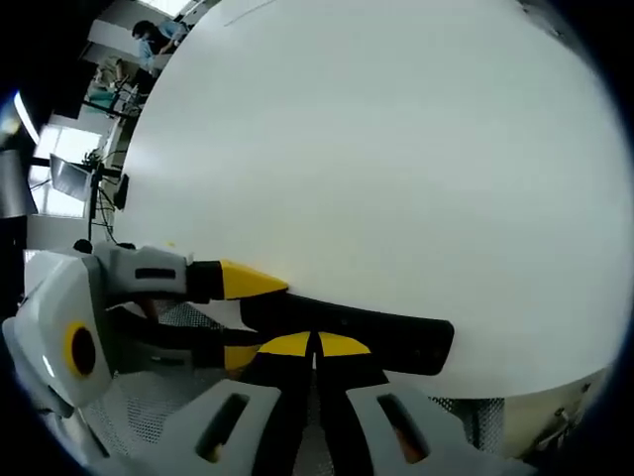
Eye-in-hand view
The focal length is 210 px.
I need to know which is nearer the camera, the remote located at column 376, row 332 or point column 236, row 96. The remote located at column 376, row 332 is nearer.
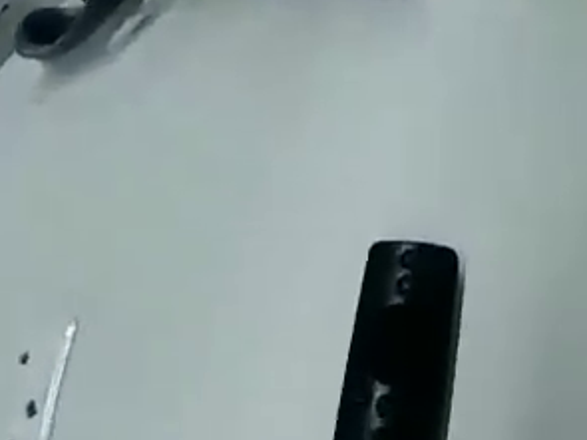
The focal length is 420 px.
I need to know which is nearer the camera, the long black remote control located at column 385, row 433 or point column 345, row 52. The long black remote control located at column 385, row 433 is nearer.
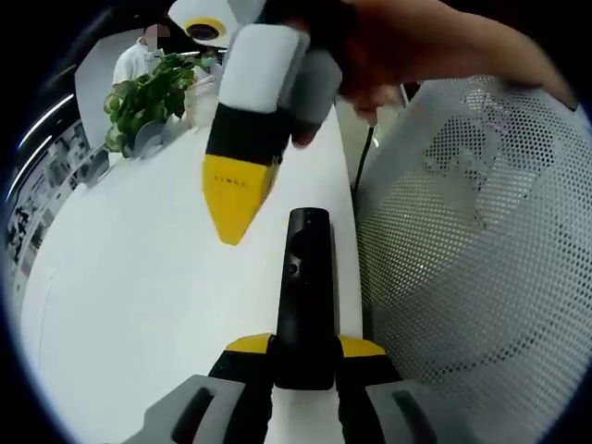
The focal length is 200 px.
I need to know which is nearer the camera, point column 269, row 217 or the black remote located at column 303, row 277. The black remote located at column 303, row 277 is nearer.
